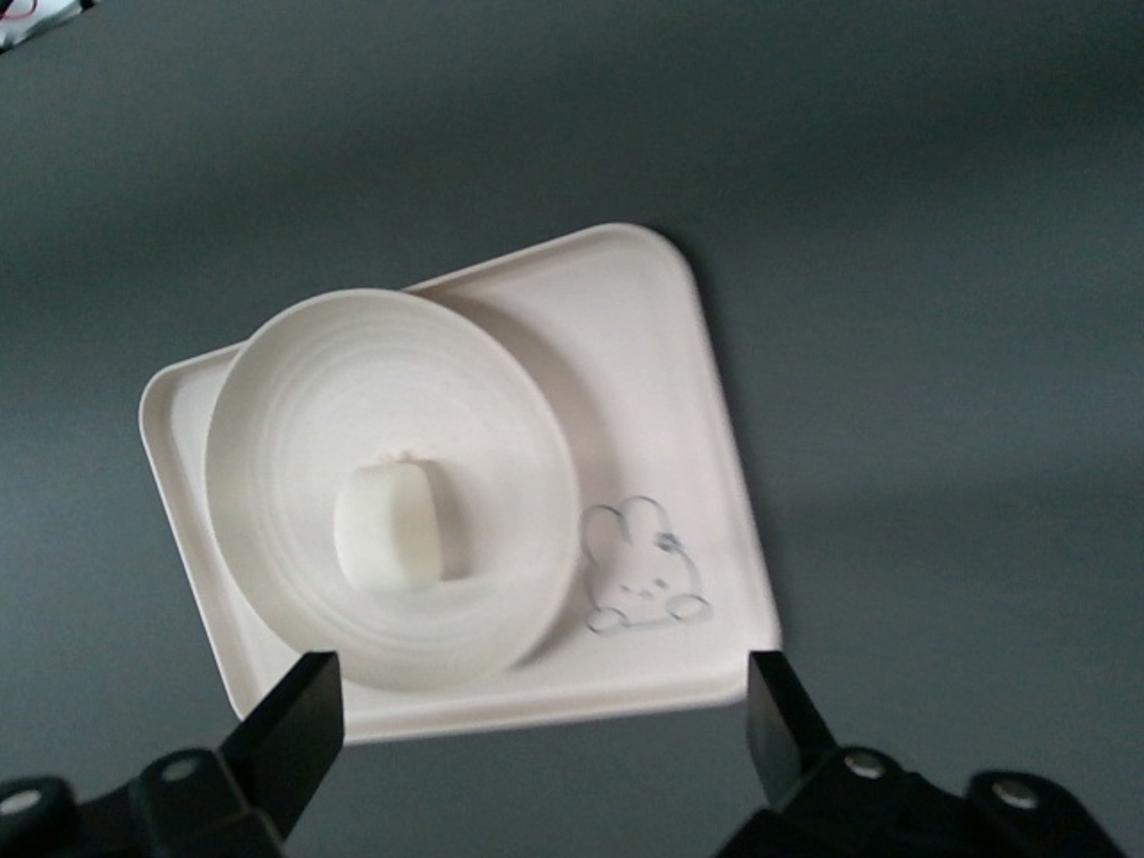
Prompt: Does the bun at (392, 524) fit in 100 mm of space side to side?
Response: yes

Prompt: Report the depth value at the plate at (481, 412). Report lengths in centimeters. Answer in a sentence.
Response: The plate at (481, 412) appears at a camera distance of 33.3 cm.

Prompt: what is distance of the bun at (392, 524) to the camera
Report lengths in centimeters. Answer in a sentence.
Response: The depth of the bun at (392, 524) is 32.9 cm.

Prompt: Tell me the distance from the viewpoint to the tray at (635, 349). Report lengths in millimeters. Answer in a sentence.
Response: The tray at (635, 349) sits 311 mm from the camera.

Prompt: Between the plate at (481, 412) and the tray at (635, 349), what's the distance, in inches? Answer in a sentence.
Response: The direct distance between the plate at (481, 412) and the tray at (635, 349) works out to 3.2 in.

